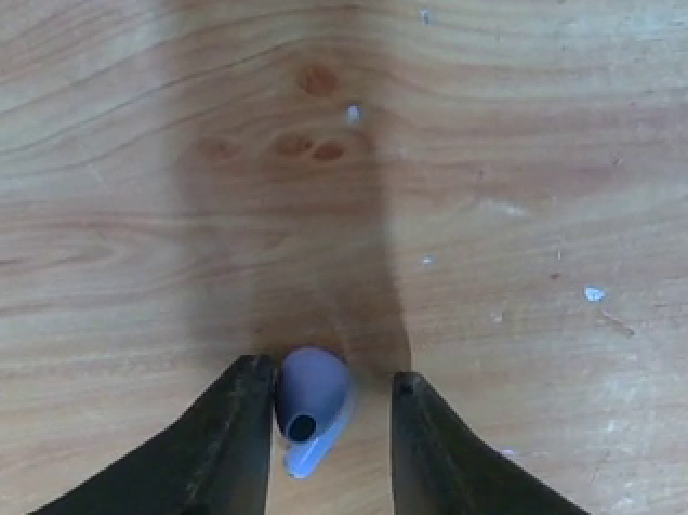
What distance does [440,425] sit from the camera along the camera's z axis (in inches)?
4.33

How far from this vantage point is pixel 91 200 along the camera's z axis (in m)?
0.131

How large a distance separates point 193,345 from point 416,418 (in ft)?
0.167

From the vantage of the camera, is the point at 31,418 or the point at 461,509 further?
the point at 31,418

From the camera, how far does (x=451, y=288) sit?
140 mm

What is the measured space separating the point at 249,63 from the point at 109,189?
1.22 inches

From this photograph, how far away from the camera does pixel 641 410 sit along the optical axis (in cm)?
15.5

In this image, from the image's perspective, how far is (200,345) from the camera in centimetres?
14.8

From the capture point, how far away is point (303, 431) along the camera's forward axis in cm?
14.3

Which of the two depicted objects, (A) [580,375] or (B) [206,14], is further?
(A) [580,375]

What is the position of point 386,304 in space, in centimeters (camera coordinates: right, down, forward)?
(0.7, 0.8, 14.2)

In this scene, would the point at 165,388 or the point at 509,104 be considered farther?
the point at 165,388

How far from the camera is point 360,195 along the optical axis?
0.129m

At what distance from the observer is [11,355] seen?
0.151 meters

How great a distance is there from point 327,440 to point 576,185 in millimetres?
63

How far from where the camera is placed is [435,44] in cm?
11.5

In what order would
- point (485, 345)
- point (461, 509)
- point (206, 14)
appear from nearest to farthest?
point (461, 509) < point (206, 14) < point (485, 345)

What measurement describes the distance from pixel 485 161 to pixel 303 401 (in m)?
0.050

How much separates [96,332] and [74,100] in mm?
44

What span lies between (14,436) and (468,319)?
0.300 ft

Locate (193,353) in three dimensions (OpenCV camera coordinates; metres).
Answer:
(-0.027, 0.017, 0.149)

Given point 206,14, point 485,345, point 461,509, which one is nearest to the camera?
point 461,509

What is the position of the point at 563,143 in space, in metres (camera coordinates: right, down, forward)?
(0.032, -0.016, 0.124)
